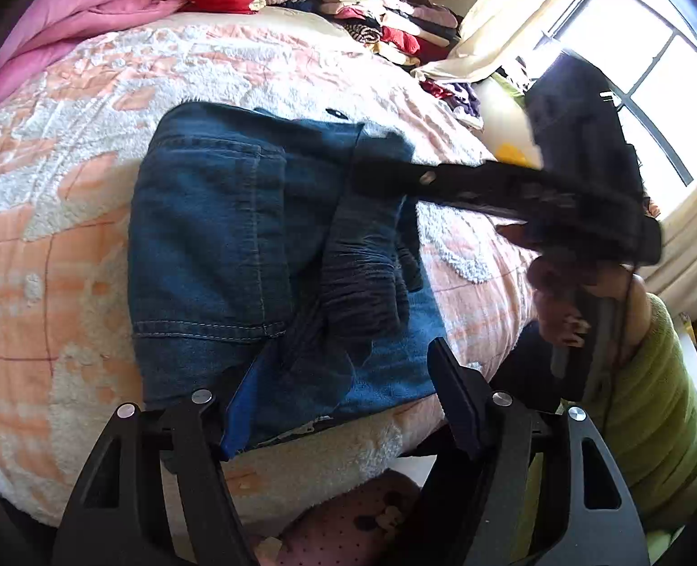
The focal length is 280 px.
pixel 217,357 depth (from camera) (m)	0.103
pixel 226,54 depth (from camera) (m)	0.259
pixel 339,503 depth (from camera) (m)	0.257
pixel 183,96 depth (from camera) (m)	0.187
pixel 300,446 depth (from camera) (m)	0.127
